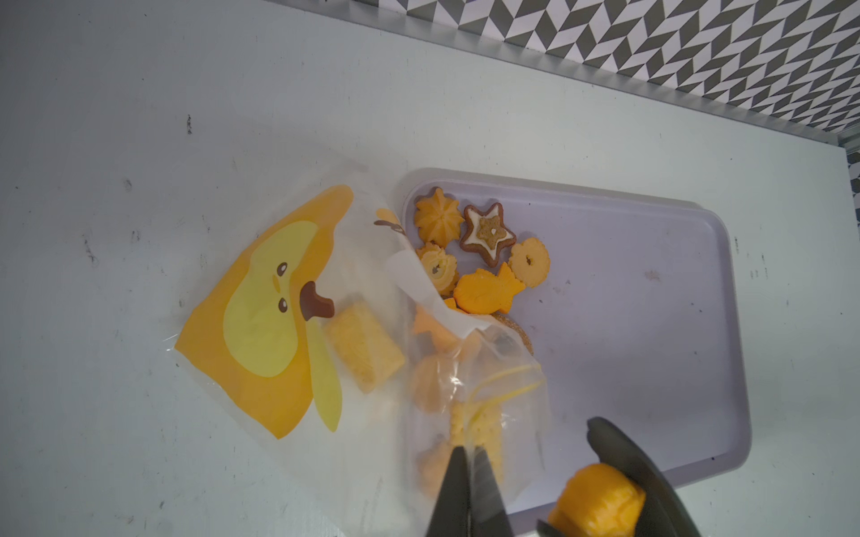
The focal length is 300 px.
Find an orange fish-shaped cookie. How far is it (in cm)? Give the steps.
Position in the image: (485, 291)
Opposite edges: (484, 270), (494, 312)
Size in the image = sqrt((494 - 484)^2 + (312 - 270)^2) = 43 px
True size: about 3.5 cm
Depth = focal length * true size / size in the image = 300 * 3.5 / 43 = 24.4 cm
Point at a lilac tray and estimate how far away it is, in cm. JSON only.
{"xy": [628, 319], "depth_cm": 31.8}
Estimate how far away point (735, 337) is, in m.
0.36
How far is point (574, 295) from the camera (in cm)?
29.9
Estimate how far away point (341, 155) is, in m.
0.25
